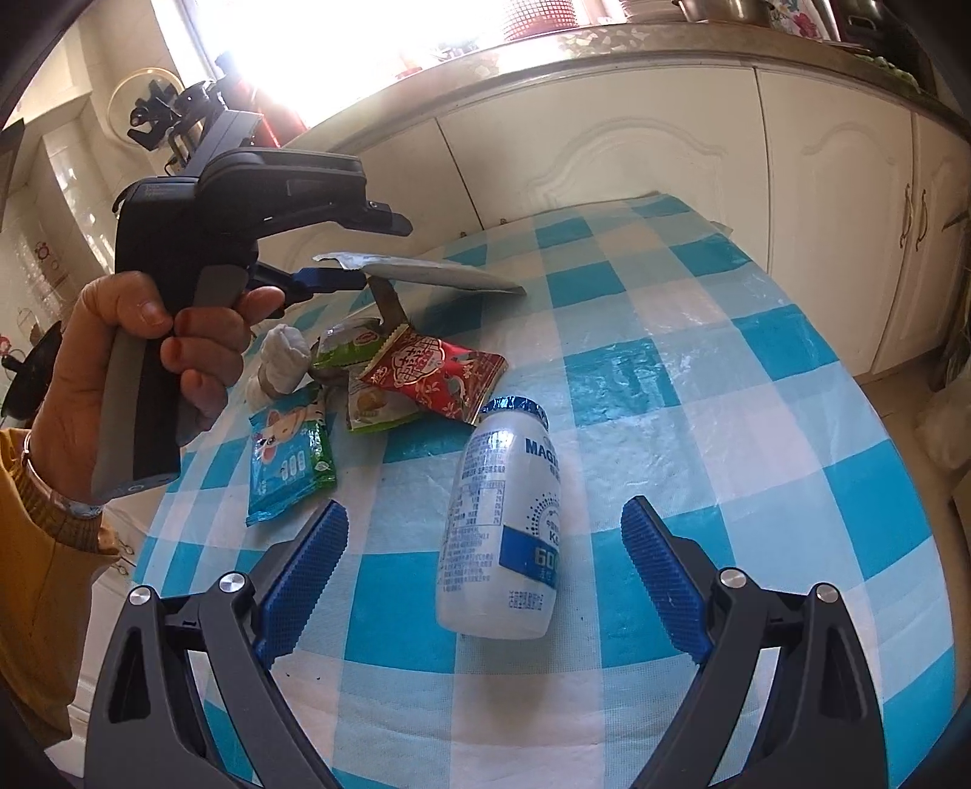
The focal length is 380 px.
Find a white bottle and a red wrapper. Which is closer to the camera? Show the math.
White bottle: pixel (500, 546), depth ≈ 10.9 cm
Red wrapper: pixel (449, 379), depth ≈ 21.1 cm
Comparison: 10.9 < 21.1
Closer to the camera: white bottle
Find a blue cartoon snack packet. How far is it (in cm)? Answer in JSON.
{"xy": [291, 461], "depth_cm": 22.2}
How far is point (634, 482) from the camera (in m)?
0.151
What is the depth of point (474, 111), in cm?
31.8
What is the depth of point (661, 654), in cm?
9.8
